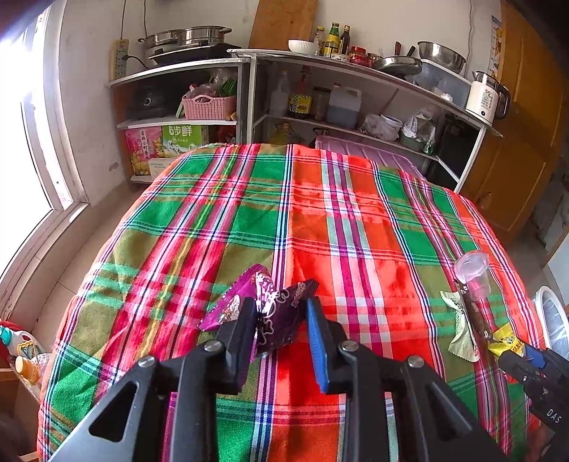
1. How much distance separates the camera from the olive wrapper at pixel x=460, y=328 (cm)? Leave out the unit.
12.9
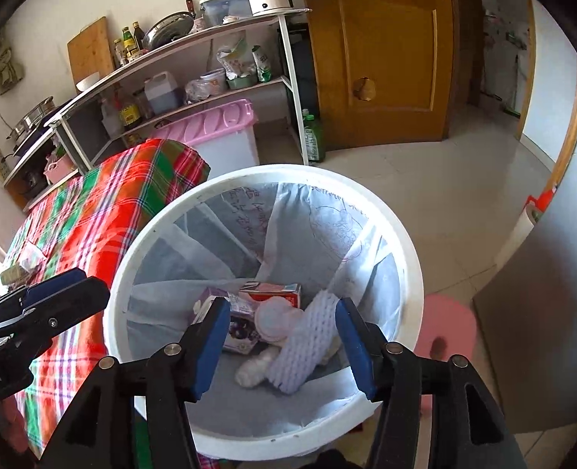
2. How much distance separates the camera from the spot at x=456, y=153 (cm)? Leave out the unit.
106.3
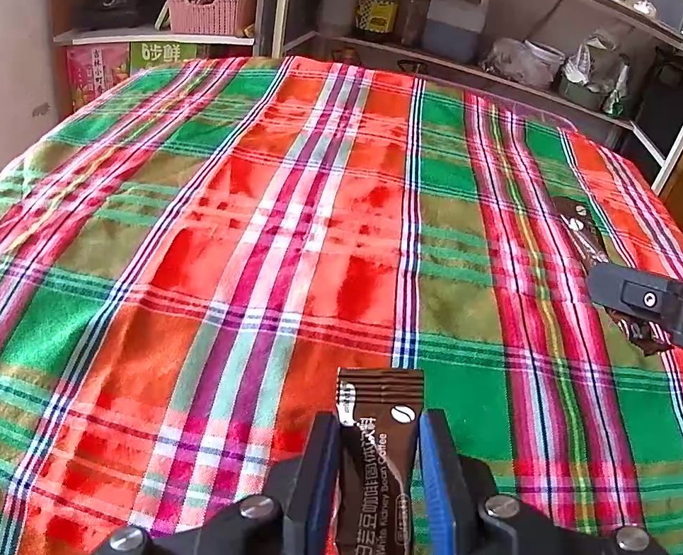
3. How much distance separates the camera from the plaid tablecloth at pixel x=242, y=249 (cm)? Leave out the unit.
21.8
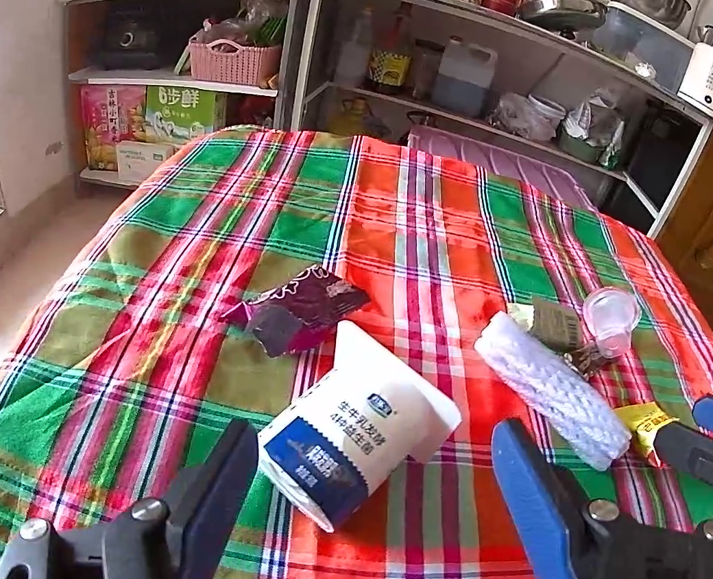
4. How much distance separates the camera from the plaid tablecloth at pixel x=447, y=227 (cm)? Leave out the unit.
35.5
